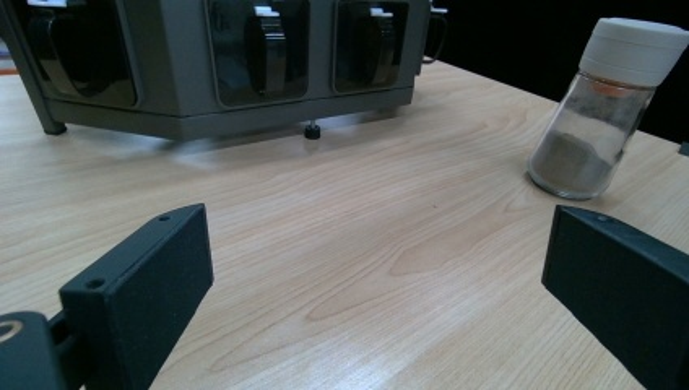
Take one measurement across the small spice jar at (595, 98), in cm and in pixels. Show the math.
Physical span: about 5.8 cm
Opposite edges: (571, 85), (637, 122)
Span in pixels = sqrt((637 - 571)^2 + (122 - 85)^2) = 76 px
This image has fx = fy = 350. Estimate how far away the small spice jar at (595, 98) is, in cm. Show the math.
Depth = focal length * physical span / span in pixels = 350 * 5.8 / 76 = 26.7 cm
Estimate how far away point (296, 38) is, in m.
0.308
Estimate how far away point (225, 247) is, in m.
0.229
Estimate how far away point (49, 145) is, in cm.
31.7
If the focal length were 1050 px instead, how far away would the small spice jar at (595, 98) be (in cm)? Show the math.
Depth = focal length * physical span / span in pixels = 1050 * 5.8 / 76 = 80.1 cm
